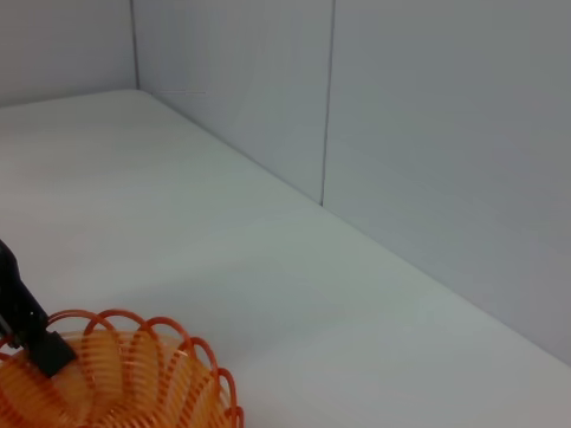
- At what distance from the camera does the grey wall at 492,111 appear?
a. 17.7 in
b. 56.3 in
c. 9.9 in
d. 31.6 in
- a
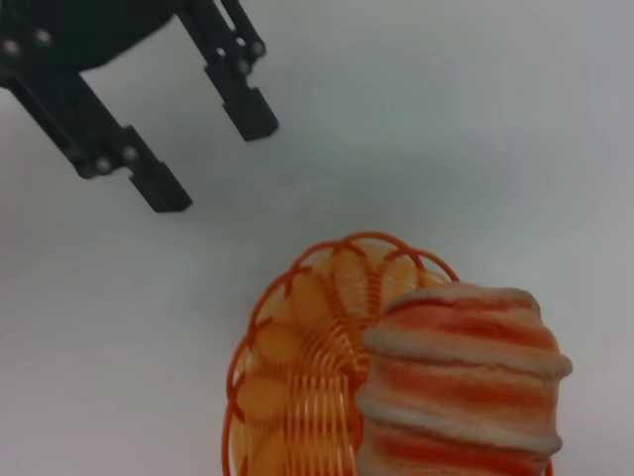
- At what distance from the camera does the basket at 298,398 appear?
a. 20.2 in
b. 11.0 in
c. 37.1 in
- b
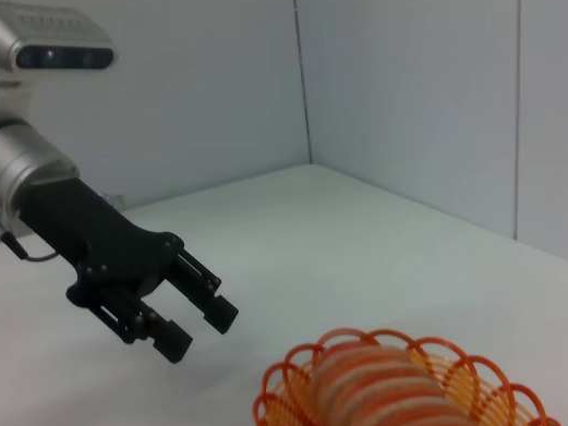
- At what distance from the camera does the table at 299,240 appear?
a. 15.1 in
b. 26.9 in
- b
